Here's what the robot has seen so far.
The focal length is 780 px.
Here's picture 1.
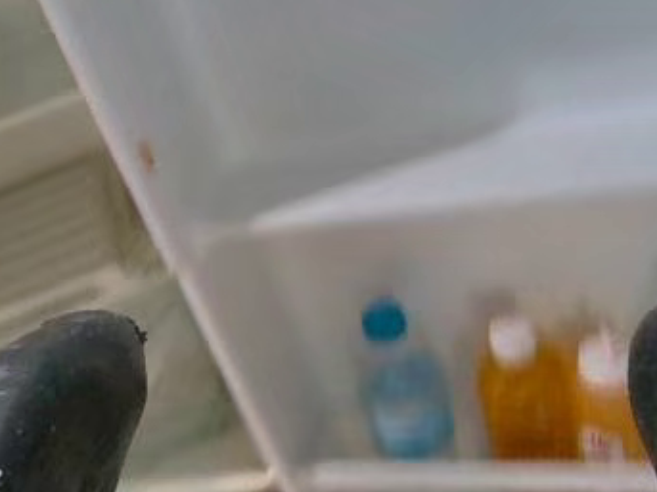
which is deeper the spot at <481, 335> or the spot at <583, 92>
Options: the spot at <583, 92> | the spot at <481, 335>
the spot at <481, 335>

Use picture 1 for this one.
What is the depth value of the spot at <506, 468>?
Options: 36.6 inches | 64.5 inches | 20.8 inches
20.8 inches

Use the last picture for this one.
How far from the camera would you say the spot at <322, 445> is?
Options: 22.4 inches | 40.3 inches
22.4 inches

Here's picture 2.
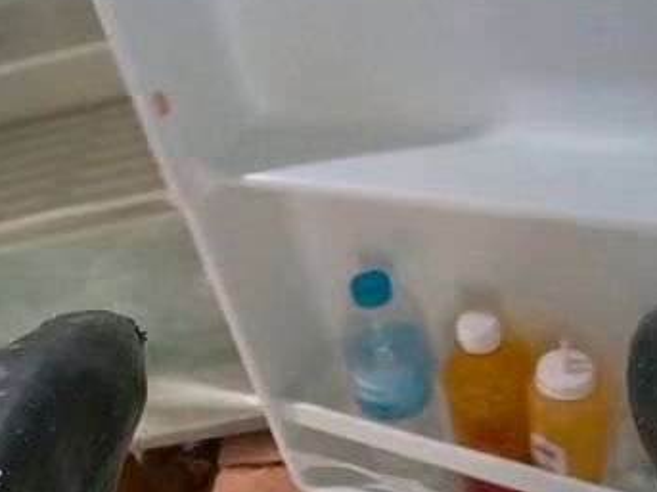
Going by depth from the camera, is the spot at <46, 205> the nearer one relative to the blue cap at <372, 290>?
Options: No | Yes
No

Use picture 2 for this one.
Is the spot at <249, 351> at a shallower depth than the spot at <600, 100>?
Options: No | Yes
No

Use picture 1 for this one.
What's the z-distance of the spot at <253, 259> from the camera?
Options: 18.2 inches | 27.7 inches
18.2 inches

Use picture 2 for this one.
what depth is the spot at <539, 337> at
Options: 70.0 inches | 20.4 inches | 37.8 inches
20.4 inches

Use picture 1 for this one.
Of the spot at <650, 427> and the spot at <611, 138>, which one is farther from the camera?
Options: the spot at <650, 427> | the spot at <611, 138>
the spot at <611, 138>

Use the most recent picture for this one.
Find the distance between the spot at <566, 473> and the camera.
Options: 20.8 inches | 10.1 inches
20.8 inches

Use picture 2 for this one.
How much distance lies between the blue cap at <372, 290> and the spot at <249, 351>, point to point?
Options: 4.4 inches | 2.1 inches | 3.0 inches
4.4 inches

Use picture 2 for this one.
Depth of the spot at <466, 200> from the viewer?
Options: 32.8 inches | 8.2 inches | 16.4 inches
16.4 inches

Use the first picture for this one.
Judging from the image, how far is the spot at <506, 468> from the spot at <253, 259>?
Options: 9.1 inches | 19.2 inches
9.1 inches

